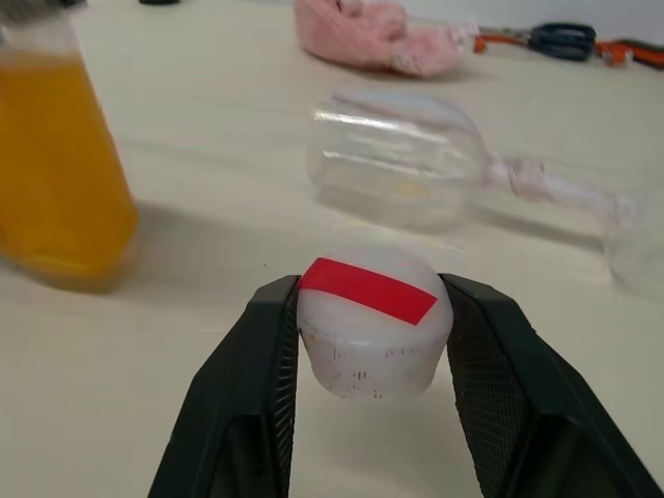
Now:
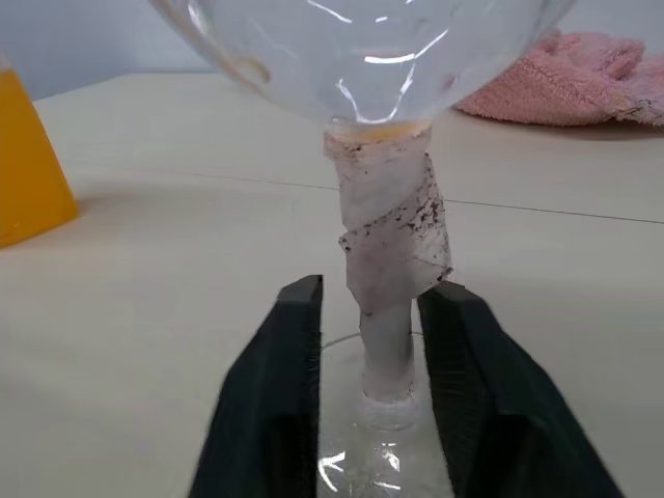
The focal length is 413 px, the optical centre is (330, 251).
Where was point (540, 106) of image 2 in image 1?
[340, 52]
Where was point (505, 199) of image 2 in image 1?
[302, 107]
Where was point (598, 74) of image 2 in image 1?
[376, 35]
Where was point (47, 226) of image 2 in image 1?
out of view
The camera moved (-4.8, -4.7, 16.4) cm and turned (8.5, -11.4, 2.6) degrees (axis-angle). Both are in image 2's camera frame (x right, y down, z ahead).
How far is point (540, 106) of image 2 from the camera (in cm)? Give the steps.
Same point in image 1: (340, 52)
Lens distortion: small
Corrected for the turn = (340, 52) rotated by (-8.5, 11.4, -2.6) degrees = (413, 118)
Shift in x = 413 - 540 = -127 px
Pixels from centre = 413 - 330 = 83 px
Depth = (focal length * move right - pixels from centre * move ahead) / shift = (413 * (-4.8) - 83 * 16.4) / (-127) = (-1982.4 - 1361.2) / (-127) = -3343.6 / (-127) = 26.3 cm
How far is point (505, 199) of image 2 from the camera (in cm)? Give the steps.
Same point in image 1: (302, 107)
Lens distortion: small
Corrected for the turn = (302, 107) rotated by (-8.5, 11.4, -2.6) degrees = (379, 172)
Shift in x = 379 - 505 = -126 px
Pixels from centre = 379 - 330 = 49 px
Depth = (focal length * move right - pixels from centre * move ahead) / shift = (413 * (-4.8) - 49 * 16.4) / (-126) = (-1982.4 - 803.6) / (-126) = -2786 / (-126) = 22.1 cm
